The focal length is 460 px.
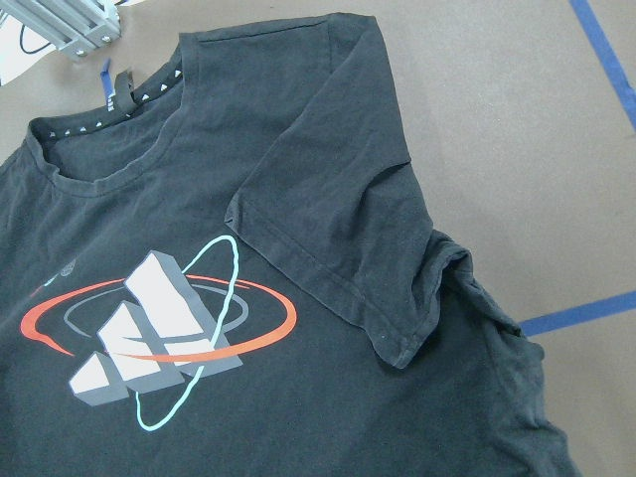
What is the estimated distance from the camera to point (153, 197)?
0.401 meters

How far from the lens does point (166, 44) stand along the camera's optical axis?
44.2cm

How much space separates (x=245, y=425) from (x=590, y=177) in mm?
290

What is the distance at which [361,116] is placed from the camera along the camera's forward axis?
34.3cm

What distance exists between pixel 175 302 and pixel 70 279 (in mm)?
107

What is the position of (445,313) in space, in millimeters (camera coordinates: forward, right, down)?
(300, 83, 50)

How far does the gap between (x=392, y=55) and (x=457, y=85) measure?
0.060 m

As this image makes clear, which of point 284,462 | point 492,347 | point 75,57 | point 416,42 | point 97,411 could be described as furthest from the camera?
point 75,57

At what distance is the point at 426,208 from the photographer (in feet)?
1.071

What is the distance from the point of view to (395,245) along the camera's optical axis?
299 mm

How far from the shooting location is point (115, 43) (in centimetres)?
46.2

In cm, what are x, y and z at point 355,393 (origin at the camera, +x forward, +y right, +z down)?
(31.2, 2.4, 10.6)

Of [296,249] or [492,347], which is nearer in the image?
[492,347]

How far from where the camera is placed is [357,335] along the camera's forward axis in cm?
32.1

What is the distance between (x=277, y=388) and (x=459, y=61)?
0.902 feet

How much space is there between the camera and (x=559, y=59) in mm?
315

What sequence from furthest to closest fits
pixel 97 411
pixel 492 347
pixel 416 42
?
pixel 97 411 → pixel 416 42 → pixel 492 347

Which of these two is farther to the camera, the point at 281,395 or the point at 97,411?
the point at 97,411

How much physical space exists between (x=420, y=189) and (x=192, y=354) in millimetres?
216

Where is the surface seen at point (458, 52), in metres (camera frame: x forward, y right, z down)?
(0.343, 0.104, -0.138)

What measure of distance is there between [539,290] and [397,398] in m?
0.114

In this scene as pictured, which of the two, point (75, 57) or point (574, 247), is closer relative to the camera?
point (574, 247)

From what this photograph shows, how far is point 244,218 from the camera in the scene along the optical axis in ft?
1.203
